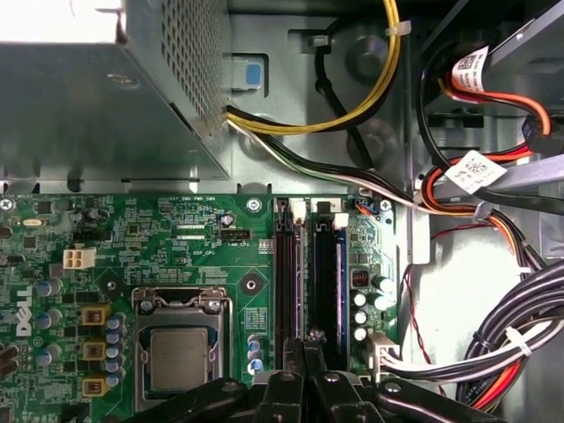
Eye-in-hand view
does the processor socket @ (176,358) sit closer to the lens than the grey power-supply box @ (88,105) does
nope
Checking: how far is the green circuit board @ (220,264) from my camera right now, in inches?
Maybe 7.5 in.
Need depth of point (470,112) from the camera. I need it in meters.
Around 0.197 m.
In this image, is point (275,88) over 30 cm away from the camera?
nope
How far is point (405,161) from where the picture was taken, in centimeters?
20.5 cm.
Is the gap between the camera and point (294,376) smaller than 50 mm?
nope
